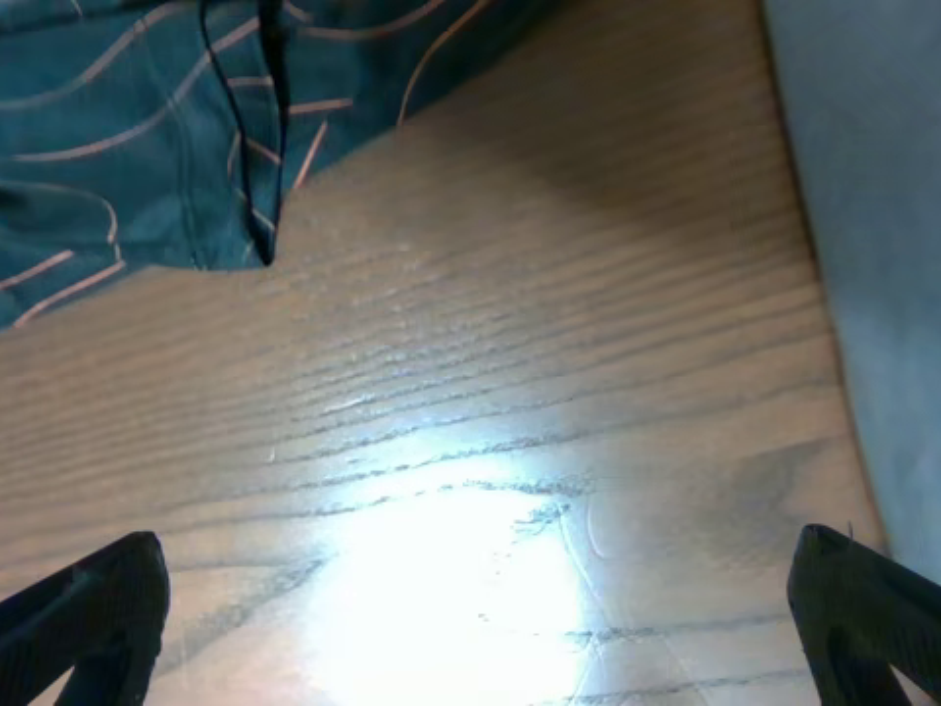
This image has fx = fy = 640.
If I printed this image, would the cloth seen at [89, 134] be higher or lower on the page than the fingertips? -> higher
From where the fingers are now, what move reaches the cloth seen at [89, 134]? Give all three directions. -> left: 11.9cm / up: 5.1cm / forward: 13.2cm
